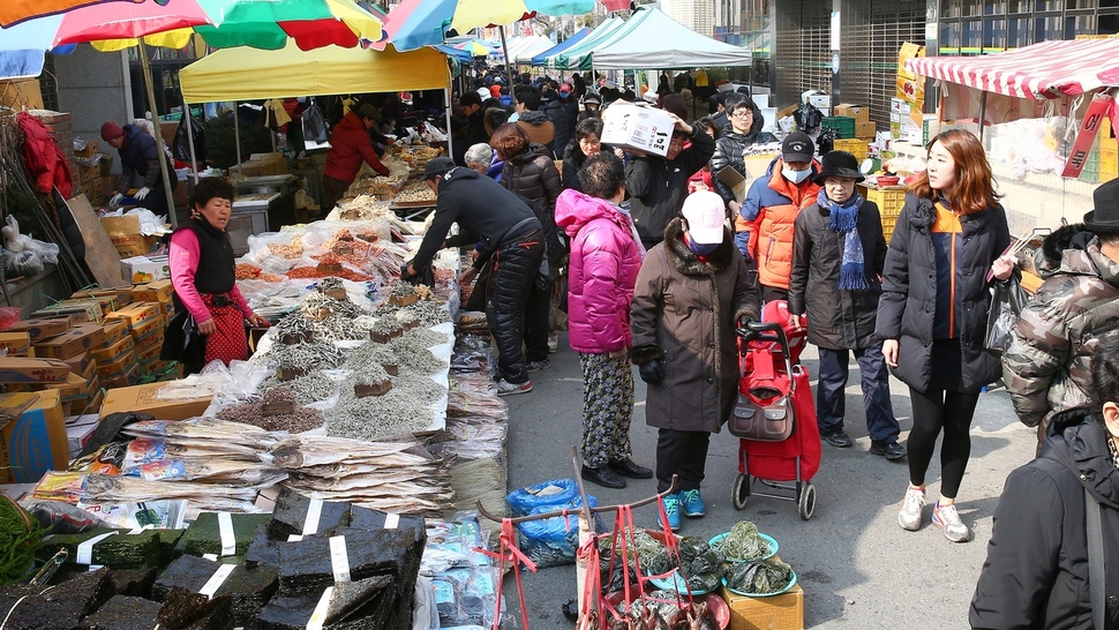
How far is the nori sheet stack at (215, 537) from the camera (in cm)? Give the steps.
Edges: (177, 550), (270, 515)
True size: about 38.5 cm
Apparent size = sqrt((270 - 177)^2 + (550 - 515)^2) = 99 px
Focal length: about 1050 px
Depth = focal length * true size / apparent size = 1050 * 38.5 / 99 = 408.3 cm
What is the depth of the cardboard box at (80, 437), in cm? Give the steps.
Edges: (76, 415), (76, 457)
True size: about 22.9 cm
Apparent size = 457 - 415 = 42 px
Depth = focal length * true size / apparent size = 1050 * 22.9 / 42 = 572.5 cm
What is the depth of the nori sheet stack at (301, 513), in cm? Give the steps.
Edges: (274, 501), (348, 519)
True size: about 29.1 cm
Apparent size = sqrt((348 - 274)^2 + (519 - 501)^2) = 76 px
Depth = focal length * true size / apparent size = 1050 * 29.1 / 76 = 402.0 cm
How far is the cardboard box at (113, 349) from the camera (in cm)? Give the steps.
Edges: (93, 358), (133, 339)
True size: about 31.5 cm
Apparent size = sqrt((133 - 93)^2 + (358 - 339)^2) = 44 px
Depth = focal length * true size / apparent size = 1050 * 31.5 / 44 = 751.7 cm
